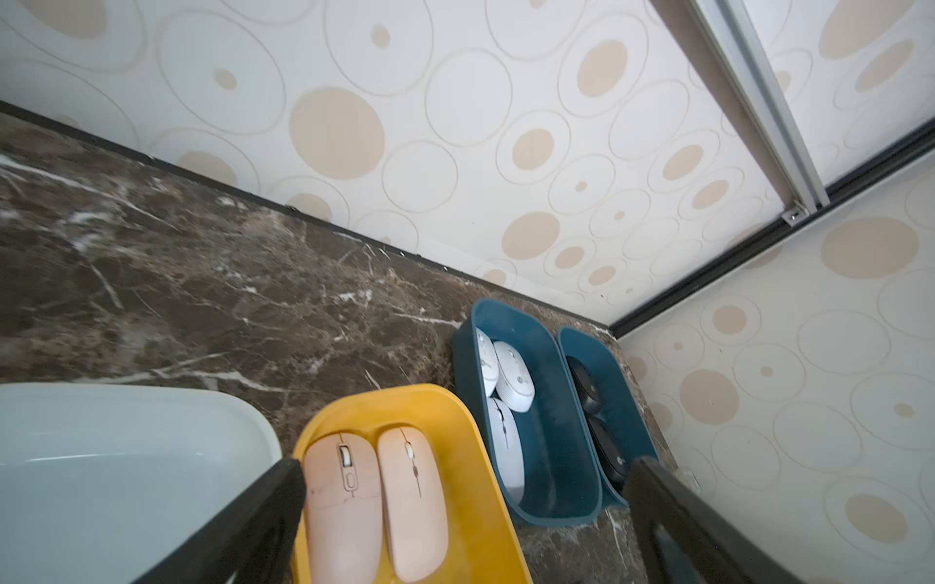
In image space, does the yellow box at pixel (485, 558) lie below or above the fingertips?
The yellow box at pixel (485, 558) appears below the fingertips in the camera image.
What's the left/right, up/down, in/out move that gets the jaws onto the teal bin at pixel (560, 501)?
Should be 11 cm to the right, 29 cm down and 18 cm forward.
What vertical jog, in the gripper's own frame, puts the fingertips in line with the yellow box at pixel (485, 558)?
24 cm down in the tool frame.
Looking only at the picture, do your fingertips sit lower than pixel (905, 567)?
No.
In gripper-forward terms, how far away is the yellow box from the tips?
Approx. 9 cm.
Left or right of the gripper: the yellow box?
Right, judging by the image.
